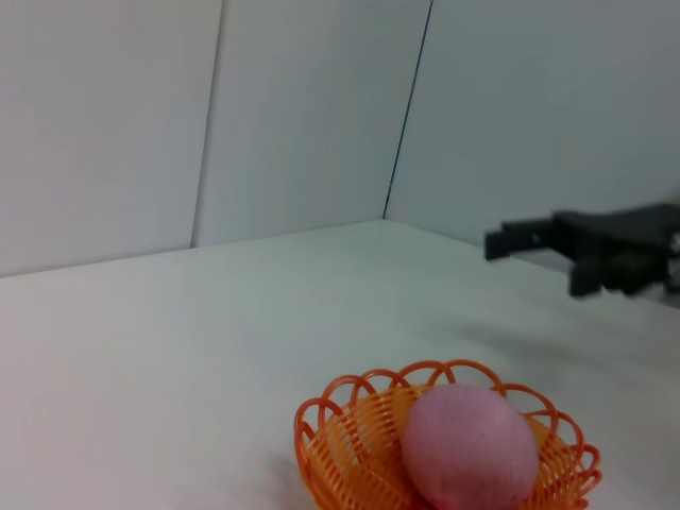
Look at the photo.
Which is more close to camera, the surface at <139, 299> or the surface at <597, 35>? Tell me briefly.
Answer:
The surface at <139, 299> is nearer.
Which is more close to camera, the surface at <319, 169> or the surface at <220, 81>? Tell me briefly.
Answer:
The surface at <220, 81> is nearer.
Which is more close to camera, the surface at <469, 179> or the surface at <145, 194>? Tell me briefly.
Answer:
The surface at <145, 194> is nearer.
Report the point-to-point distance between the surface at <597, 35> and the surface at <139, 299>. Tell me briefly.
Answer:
The distance is about 0.602 m.
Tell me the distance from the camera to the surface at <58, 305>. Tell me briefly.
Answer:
Depth: 0.468 m.
